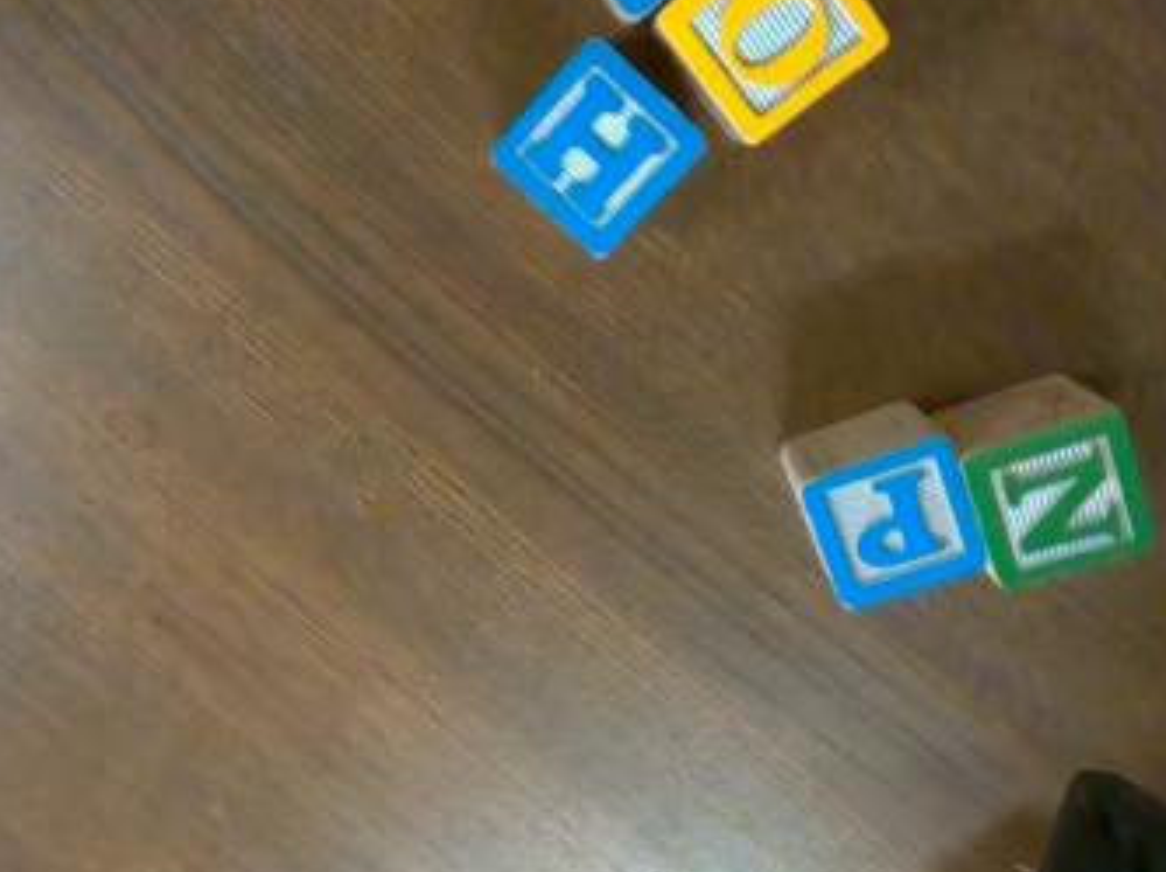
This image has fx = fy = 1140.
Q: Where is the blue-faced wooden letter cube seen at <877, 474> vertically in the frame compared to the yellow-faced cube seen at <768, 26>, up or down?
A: down
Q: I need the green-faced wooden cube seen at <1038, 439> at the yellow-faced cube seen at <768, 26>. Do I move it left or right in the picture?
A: left
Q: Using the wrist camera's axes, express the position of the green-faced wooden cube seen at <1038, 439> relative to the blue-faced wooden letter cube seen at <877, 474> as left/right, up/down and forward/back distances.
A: right: 3 cm, up: 1 cm and back: 1 cm
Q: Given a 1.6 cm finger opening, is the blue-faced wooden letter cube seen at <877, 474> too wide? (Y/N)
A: Y
